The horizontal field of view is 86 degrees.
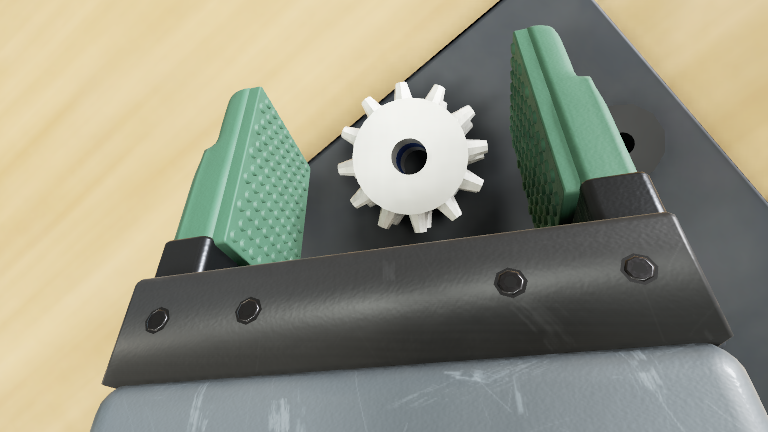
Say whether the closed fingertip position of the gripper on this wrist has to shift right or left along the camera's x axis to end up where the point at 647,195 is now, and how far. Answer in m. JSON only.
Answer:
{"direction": "right", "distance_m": 0.041}

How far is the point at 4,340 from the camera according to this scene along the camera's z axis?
9.41 inches

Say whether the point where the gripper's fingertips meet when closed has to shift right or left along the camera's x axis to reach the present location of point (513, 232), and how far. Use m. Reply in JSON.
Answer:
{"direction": "right", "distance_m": 0.018}

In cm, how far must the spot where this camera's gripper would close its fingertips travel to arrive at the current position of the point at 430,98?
2.9

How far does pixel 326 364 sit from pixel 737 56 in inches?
8.07

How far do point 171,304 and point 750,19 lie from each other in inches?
9.00

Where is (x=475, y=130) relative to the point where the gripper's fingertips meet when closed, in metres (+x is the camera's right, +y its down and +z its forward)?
(0.037, -0.005, 0.053)

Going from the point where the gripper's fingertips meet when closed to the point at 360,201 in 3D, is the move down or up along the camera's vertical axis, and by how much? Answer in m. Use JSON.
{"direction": "down", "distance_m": 0.027}

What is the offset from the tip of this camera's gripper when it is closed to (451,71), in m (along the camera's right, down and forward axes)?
(0.026, -0.031, 0.054)

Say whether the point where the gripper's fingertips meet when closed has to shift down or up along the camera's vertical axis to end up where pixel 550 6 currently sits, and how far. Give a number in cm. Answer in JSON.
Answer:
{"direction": "up", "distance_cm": 5.5}

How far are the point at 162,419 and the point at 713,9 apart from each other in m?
0.230

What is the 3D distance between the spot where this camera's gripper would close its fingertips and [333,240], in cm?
8.4

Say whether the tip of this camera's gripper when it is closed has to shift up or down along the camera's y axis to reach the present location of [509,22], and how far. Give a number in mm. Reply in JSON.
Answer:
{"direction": "up", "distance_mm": 50}

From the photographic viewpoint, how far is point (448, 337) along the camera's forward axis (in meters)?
0.060

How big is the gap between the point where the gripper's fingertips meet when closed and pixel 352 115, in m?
0.074

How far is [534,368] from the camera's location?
0.180 ft

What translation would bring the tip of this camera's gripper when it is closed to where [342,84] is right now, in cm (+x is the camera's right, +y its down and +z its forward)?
(-2.3, -3.0, 7.1)

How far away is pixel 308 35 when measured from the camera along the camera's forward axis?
0.200m

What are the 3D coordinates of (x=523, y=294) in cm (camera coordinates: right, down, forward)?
(2.0, 1.2, 6.1)

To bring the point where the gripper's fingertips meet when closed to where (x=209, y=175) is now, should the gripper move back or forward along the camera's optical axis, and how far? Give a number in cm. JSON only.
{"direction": "back", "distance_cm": 2.6}
